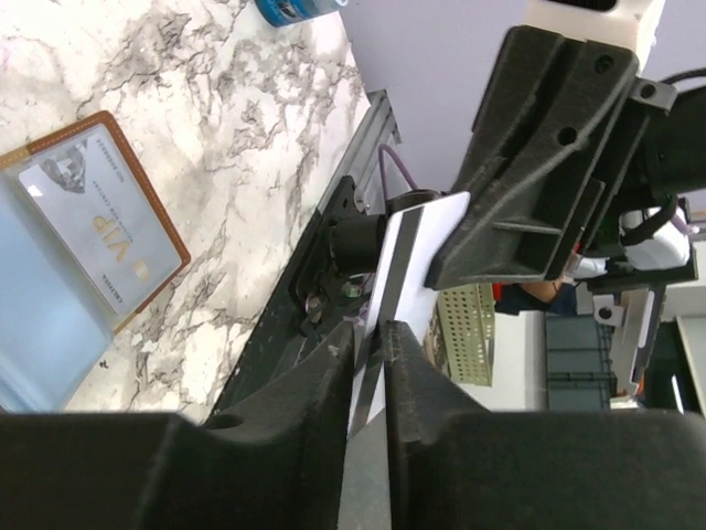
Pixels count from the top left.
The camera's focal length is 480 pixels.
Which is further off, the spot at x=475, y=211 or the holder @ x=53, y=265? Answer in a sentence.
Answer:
Checking the spot at x=475, y=211 against the holder @ x=53, y=265, the farther from the camera turns out to be the holder @ x=53, y=265.
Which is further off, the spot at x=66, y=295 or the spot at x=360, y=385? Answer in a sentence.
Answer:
Checking the spot at x=66, y=295 against the spot at x=360, y=385, the farther from the camera turns out to be the spot at x=66, y=295.
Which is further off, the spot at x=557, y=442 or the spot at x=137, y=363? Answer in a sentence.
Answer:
Checking the spot at x=557, y=442 against the spot at x=137, y=363, the farther from the camera turns out to be the spot at x=137, y=363.
